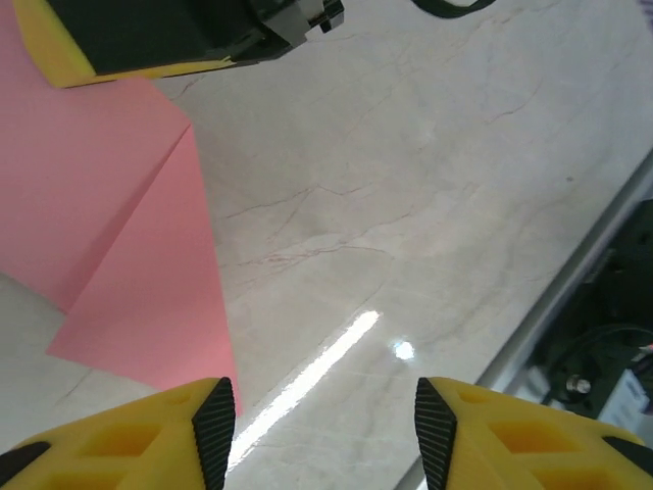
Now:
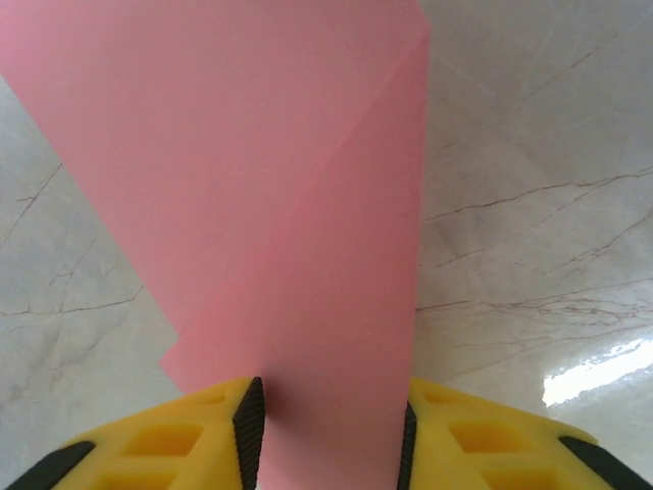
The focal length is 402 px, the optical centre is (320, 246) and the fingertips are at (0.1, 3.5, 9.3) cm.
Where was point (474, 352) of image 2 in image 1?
[233, 289]
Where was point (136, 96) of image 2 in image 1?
out of view
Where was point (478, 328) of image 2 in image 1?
[233, 277]
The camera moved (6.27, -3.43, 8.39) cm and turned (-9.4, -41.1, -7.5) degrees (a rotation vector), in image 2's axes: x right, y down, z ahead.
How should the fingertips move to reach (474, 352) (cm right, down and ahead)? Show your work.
Match in image 1: (233, 289)
Lens distortion: small
Without the rotation = (233, 289) rotated by (9.4, 41.1, 7.5) degrees = (540, 229)
Shift in y = 229 - 352 = -123 px
Pixels from centre = 229 - 246 = -17 px
Depth = (focal length * move down - pixels from centre * move ahead) / shift = (402 * (-3.43) - (-17) * 8.39) / (-123) = (-1378.86 - (-142.63)) / (-123) = -1236.23 / (-123) = 10.1 cm
Right of the camera = (x - centre x) * depth / focal length = (474 - 320) * 10.1 / 402 = 3.9 cm
Down from the camera = (y - centre y) * depth / focal length = (352 - 246) * 10.1 / 402 = 2.7 cm
From the fingertips = (right, down, depth) - fingertips = (3.9, 2.7, 10.1) - (0.1, 3.5, 9.3) = (3.8, -0.8, 0.8) cm
If I closed now, would that point be between the fingertips? maybe
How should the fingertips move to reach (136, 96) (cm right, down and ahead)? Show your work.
Match in image 1: out of view, so can't triangulate
Estimated depth ≈ 12.0 cm
Right of the camera = (x - centre x) * depth / focal length = (136 - 320) * 12.0 / 402 = -5.5 cm
Down from the camera = (y - centre y) * depth / focal length = (96 - 246) * 12.0 / 402 = -4.5 cm
From the fingertips = (right, down, depth) - fingertips = (-5.5, -4.5, 12.0) - (0.1, 3.5, 9.3) = (-5.6, -8.0, 2.7) cm
If I closed now, would that point be between the fingertips? no
